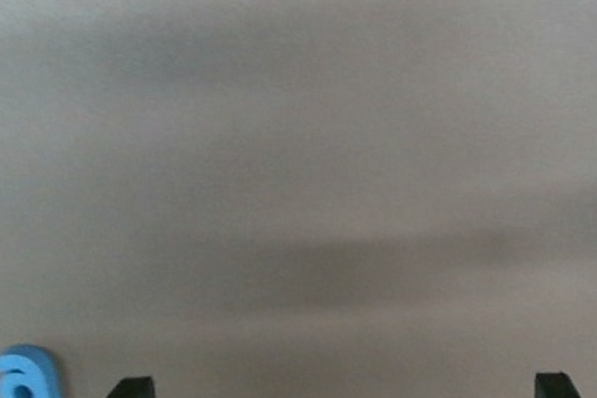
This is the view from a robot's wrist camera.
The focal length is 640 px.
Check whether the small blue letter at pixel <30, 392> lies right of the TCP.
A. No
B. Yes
A
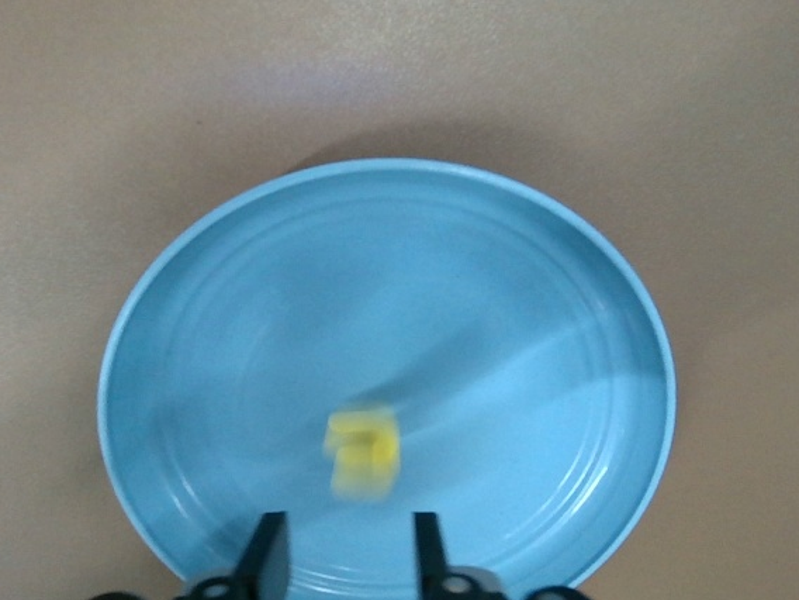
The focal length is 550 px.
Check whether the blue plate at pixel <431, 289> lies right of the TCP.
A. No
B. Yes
B
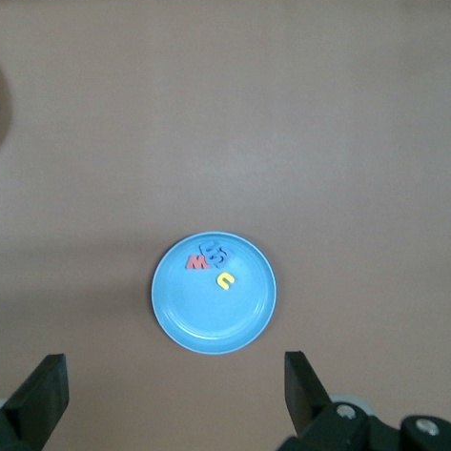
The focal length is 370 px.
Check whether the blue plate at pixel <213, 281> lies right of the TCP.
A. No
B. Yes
B
